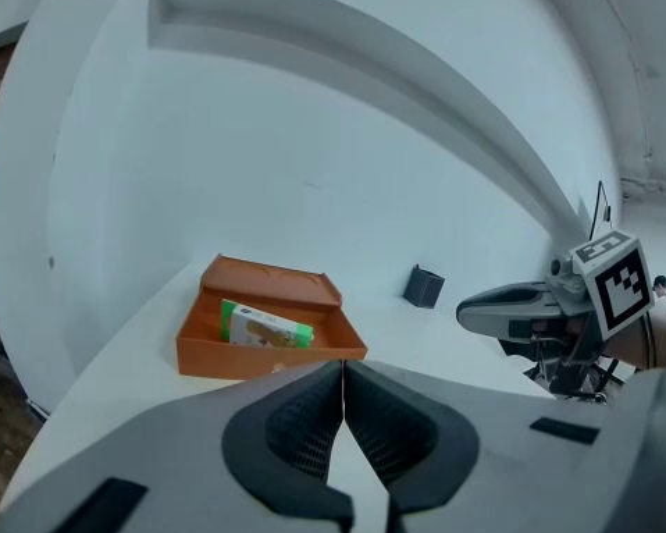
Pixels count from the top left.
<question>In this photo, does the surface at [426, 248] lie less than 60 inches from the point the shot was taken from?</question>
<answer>Yep</answer>
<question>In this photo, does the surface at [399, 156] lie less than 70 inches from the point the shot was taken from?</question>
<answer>Yep</answer>
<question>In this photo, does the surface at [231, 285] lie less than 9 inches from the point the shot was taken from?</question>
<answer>Nope</answer>
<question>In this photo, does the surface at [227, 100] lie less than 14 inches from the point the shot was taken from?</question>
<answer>Nope</answer>
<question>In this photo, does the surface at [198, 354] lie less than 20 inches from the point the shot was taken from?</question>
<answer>Yep</answer>
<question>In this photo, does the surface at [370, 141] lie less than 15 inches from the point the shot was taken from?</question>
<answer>Nope</answer>
